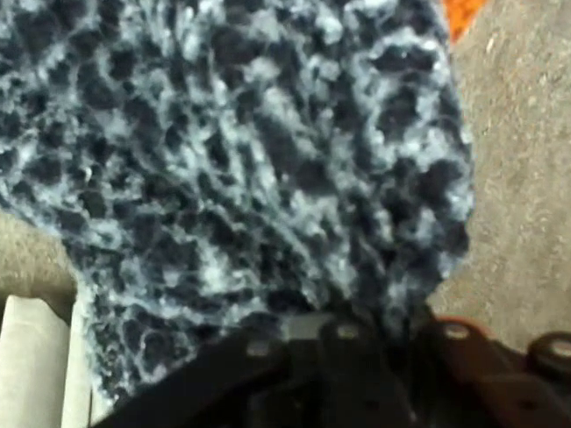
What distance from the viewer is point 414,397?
0.429 feet

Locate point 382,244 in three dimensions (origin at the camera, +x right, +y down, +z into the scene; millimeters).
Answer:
(22, 7, 148)

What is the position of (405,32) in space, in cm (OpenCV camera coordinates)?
(2.7, -4.1, 14.6)

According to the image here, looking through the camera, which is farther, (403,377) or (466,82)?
(466,82)

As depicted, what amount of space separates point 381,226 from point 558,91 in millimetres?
1420

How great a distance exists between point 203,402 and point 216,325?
78 millimetres

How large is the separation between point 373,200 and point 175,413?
0.231ft

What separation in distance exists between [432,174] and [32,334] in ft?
4.66

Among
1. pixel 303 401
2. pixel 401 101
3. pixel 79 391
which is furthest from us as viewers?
pixel 79 391

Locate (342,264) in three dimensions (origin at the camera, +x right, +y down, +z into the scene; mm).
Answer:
(13, 12, 151)

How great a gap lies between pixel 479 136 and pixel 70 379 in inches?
41.11

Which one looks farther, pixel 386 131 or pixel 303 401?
pixel 386 131

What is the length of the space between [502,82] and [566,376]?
137.3 cm

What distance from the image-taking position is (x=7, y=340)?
139.0cm

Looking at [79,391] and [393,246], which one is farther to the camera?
[79,391]

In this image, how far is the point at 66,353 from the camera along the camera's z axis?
1423 millimetres

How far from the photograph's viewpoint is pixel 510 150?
1503 millimetres

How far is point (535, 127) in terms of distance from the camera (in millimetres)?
1474

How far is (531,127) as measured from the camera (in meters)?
1.47

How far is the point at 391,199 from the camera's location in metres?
0.15

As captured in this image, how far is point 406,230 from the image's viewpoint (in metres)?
0.15

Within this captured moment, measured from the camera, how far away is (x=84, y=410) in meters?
1.29

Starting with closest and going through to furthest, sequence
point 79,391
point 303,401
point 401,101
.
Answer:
point 303,401 → point 401,101 → point 79,391
